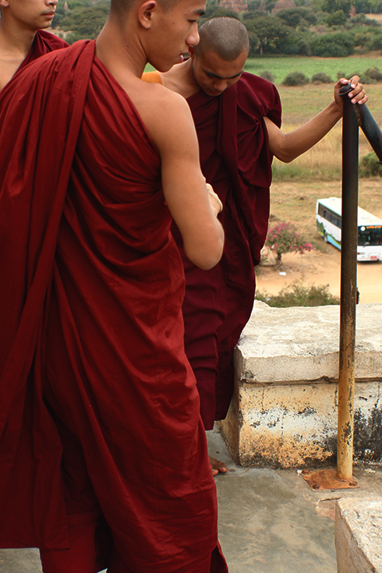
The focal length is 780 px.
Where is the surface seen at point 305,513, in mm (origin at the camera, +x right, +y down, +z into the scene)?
(383, 757, 2630)

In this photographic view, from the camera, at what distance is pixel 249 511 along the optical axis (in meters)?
2.62

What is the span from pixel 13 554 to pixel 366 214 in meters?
16.1

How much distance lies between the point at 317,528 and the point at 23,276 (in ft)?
4.77

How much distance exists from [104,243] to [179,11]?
50 centimetres

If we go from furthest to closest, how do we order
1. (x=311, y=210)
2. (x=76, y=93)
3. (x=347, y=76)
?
(x=347, y=76), (x=311, y=210), (x=76, y=93)

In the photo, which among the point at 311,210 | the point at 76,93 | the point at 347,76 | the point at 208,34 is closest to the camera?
the point at 76,93

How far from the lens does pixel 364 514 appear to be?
1.68 metres

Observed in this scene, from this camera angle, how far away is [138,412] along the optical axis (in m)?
1.65

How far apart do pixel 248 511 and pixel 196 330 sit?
624 millimetres

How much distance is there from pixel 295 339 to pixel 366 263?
567 inches

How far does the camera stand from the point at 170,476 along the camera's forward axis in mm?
1692

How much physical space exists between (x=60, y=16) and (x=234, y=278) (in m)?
58.2

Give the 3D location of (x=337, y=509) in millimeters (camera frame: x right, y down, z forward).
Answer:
(326, 494, 1750)

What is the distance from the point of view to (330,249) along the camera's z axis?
58.4ft

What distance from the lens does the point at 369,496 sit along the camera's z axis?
2.83 m

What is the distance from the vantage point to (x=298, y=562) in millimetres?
2362

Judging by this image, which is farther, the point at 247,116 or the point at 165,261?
the point at 247,116

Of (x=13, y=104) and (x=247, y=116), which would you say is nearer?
(x=13, y=104)

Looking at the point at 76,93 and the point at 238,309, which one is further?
the point at 238,309

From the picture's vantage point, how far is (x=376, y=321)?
122 inches

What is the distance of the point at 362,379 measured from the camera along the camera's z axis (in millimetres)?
2891

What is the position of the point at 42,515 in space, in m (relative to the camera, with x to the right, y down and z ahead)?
(-0.32, 0.49, 1.68)
